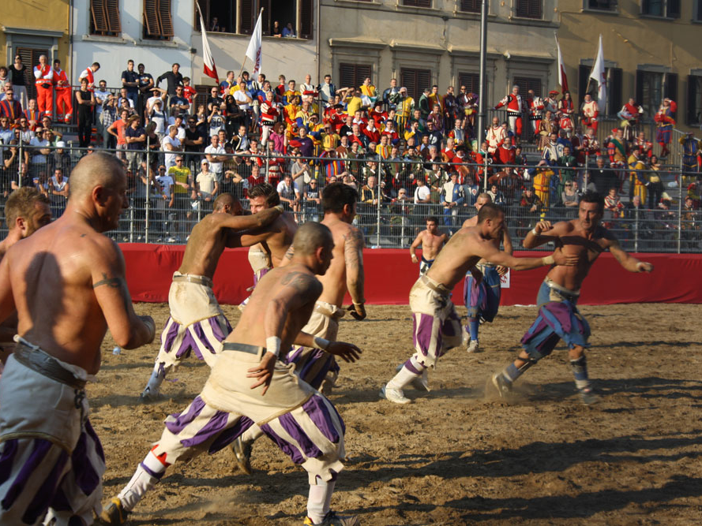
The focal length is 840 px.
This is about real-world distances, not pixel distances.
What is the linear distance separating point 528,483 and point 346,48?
24565 millimetres

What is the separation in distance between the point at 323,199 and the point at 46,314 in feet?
12.3

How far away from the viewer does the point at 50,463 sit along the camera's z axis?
3348mm

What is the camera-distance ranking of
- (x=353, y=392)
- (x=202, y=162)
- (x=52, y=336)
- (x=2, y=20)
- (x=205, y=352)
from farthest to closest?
(x=2, y=20) → (x=202, y=162) → (x=353, y=392) → (x=205, y=352) → (x=52, y=336)

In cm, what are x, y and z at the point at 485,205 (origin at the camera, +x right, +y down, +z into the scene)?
(124, -53, 778)

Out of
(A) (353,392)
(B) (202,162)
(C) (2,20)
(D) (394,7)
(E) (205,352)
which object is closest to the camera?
(E) (205,352)

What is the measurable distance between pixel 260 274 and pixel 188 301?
10.7 ft

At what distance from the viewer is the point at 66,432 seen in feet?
11.1

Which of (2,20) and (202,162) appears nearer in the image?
(202,162)

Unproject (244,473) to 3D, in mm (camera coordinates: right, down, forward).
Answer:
(-719, 1423, 5657)

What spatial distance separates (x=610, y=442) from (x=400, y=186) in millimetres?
10513

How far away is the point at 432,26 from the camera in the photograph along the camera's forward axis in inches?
1171

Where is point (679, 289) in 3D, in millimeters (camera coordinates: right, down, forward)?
(6871, 562, 17638)

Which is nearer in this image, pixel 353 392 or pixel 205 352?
pixel 205 352

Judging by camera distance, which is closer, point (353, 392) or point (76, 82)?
point (353, 392)

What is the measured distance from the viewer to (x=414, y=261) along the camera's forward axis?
556 inches

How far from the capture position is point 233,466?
5808 mm

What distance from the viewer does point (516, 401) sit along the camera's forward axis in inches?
316

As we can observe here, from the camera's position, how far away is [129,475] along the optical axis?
552 centimetres

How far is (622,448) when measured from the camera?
6.48 meters

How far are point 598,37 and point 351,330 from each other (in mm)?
23346

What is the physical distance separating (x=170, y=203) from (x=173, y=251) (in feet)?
2.95

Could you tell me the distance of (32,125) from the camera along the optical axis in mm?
16993
